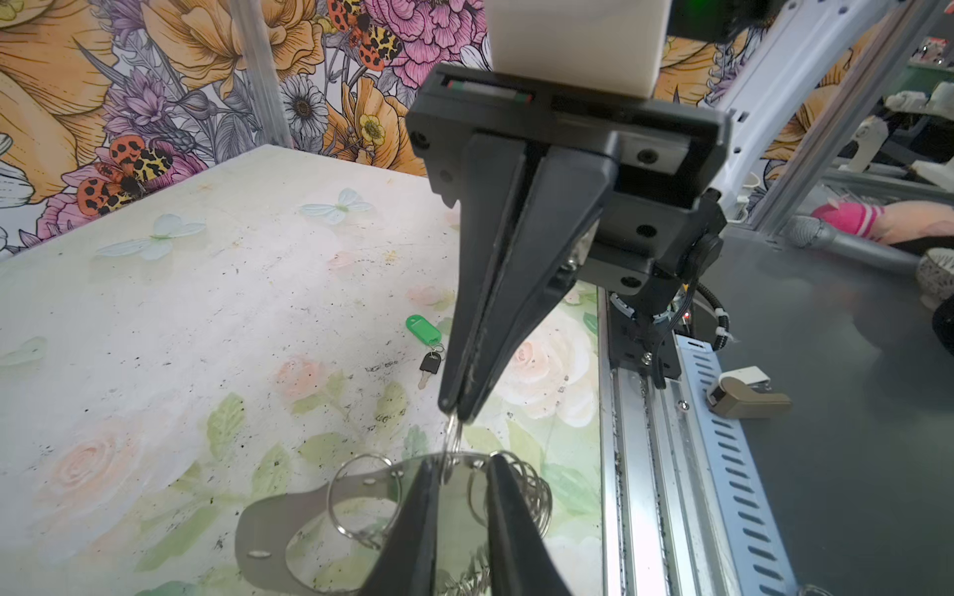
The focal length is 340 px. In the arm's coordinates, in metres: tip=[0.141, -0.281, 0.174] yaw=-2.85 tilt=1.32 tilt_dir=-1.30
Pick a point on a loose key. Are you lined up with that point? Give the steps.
Loose key: pixel (429, 363)
Going straight down, the gripper lands: below the image
Gap right in the image ≈ -0.023 m
Gap up in the image ≈ 0.172 m
Image right, in the arm's axes = (cos(yaw), sin(yaw)) = (cos(-2.85), sin(-2.85)) = (-0.958, -0.287)
Image up, in the arm's axes = (-sin(yaw), cos(yaw)) = (0.287, -0.958)
Move = gap right × image right + gap up × image up = -0.023 × (-0.958, -0.287) + 0.172 × (0.287, -0.958) = (0.071, -0.158) m
Target = tip + move = (0.141, -0.281) + (0.071, -0.158) = (0.212, -0.439) m
Distance to move = √(0.071² + (-0.158)²) = 0.173 m
Lined up (within 0.02 m)? 0.173 ≥ 0.02, so no
